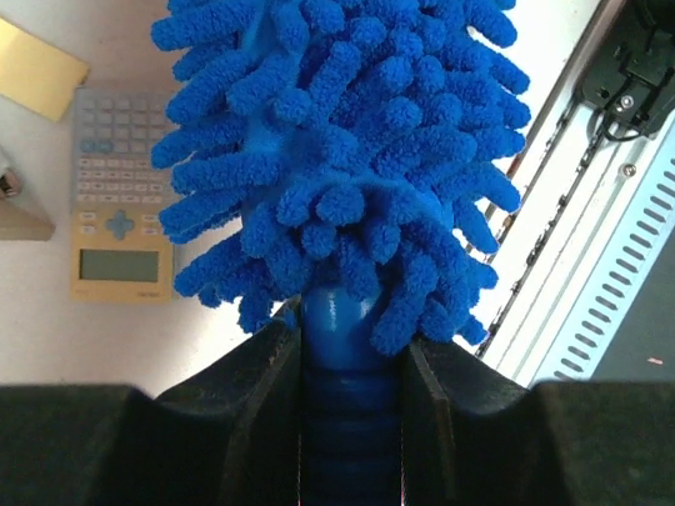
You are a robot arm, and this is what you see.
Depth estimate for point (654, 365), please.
14.5 in.

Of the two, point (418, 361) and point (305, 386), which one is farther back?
Point (305, 386).

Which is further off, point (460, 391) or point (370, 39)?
Point (370, 39).

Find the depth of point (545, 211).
14.7 in.

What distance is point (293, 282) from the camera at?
4.3 in.

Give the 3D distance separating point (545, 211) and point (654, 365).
5.7 in.

